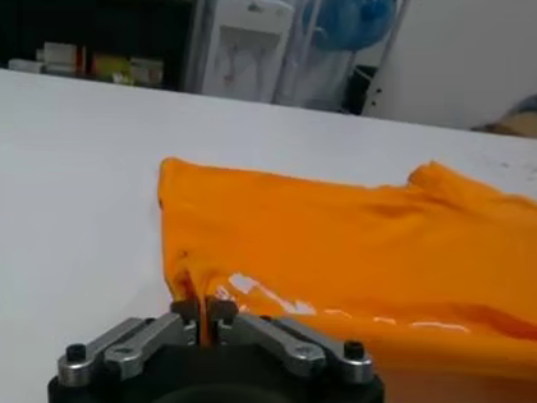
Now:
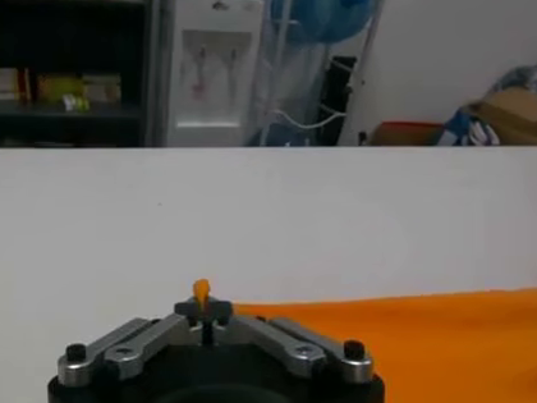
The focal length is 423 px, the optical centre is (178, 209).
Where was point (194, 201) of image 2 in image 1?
[195, 121]
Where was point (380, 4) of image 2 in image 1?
[399, 21]
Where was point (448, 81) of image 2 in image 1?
[466, 100]
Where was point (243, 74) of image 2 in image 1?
[269, 70]
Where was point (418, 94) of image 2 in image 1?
[436, 109]
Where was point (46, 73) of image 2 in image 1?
[100, 53]
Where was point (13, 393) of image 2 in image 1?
[85, 169]
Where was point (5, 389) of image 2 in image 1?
[81, 167]
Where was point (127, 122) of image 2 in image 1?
hidden
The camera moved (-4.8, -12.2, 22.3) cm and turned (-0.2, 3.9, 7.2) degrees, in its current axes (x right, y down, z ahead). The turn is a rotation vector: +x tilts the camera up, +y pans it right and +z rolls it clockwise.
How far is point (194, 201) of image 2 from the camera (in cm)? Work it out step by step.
Match in image 1: (195, 121)
Lens distortion: small
Without the rotation = (195, 121) rotated by (0.2, -3.9, -7.2) degrees = (155, 120)
Shift in y = 120 - 201 = -81 px
Pixels from centre = 120 - 209 = -89 px
Depth = (focal length × move down - pixels from centre × move ahead) / shift = (423 × (-12.2) - (-89) × 22.3) / (-81) = (-5160.6 - (-1984.7)) / (-81) = -3175.9 / (-81) = 39.2 cm
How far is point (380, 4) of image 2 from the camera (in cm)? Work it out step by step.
Match in image 1: (399, 21)
Lens distortion: small
Without the rotation = (399, 21) rotated by (0.2, -3.9, -7.2) degrees = (340, 1)
Shift in x = 340 - 380 = -40 px
Pixels from centre = 340 - 178 = 162 px
Depth = (focal length × move right - pixels from centre × move ahead) / shift = (423 × (-4.8) - 162 × 22.3) / (-40) = (-2030.4 - 3612.6) / (-40) = -5643 / (-40) = 141.1 cm
